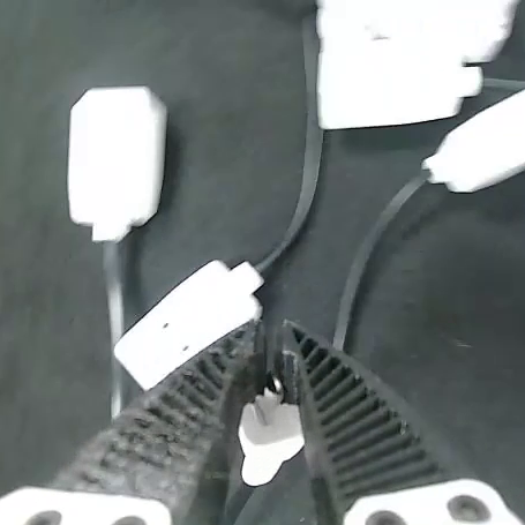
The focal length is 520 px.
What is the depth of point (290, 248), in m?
0.217
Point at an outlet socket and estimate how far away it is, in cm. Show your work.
Location: (188, 324)
Endpoints: (121, 363), (258, 274)
Span in pixels = √((258 − 121)² + (363 − 274)²) = 163 px
True span ≈ 6.2 cm
Distance = focal length × true span / span in pixels = 520 × 6.2 / 163 = 19.8 cm
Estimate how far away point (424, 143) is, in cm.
21.5
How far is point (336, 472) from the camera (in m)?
0.087
